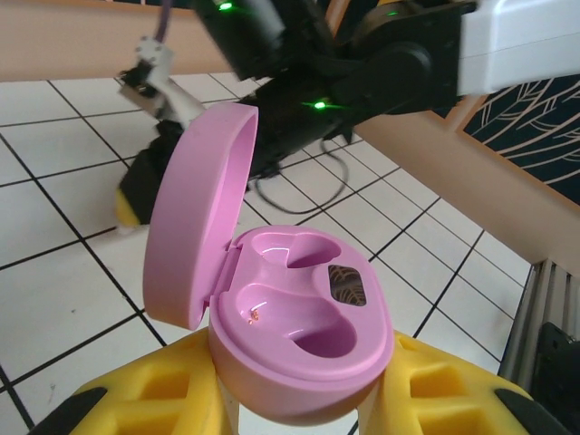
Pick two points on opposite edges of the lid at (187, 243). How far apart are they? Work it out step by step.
True size: about 4.9 cm
Endpoints: (166, 321), (225, 103)
Size in the image = sqrt((225 - 166)^2 + (321 - 103)^2) = 226 px
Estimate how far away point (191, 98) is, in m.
0.281
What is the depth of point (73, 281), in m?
0.318
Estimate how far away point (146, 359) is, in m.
0.071
